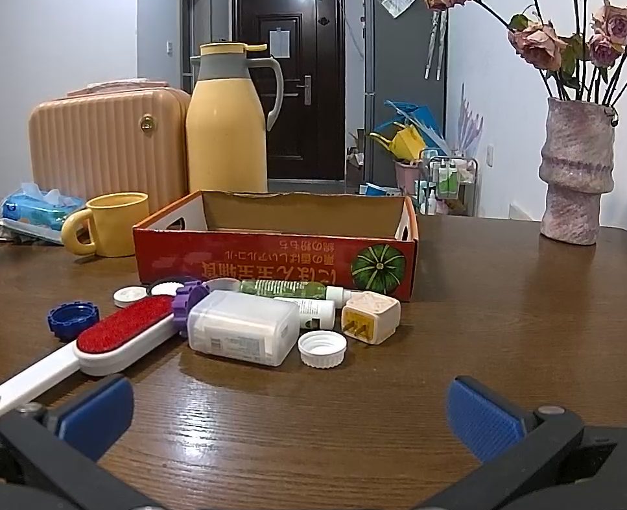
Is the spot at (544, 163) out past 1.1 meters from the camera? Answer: No.
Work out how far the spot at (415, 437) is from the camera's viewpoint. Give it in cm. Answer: The depth is 31.3 centimeters.
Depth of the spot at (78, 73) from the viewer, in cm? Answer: Maybe 279.1 centimeters.
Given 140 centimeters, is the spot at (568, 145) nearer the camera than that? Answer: Yes.
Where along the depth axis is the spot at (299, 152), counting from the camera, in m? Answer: Roughly 4.965 meters.
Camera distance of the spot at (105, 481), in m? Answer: That's 0.061 meters.
